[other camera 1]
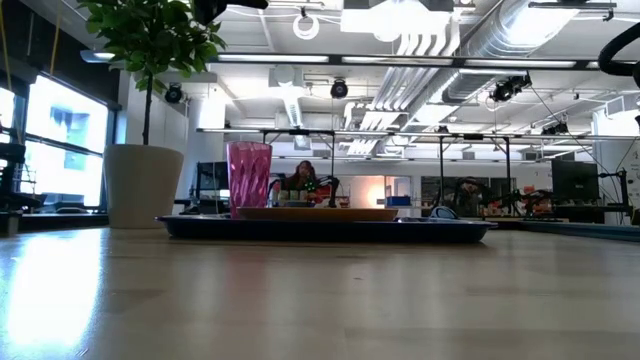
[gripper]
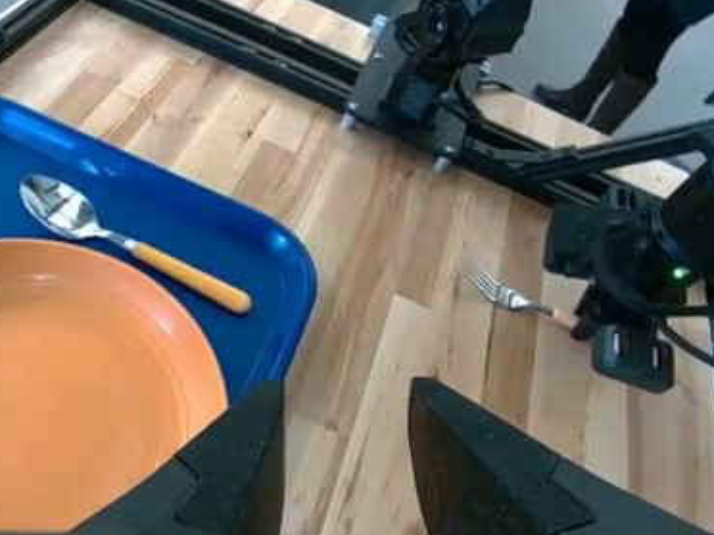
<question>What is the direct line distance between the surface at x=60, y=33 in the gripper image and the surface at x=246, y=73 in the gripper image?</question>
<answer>roughly 7.4 inches</answer>
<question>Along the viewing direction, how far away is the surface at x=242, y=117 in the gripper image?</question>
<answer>roughly 24.3 inches</answer>
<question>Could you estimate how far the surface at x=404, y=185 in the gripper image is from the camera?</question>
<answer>roughly 24.9 inches</answer>
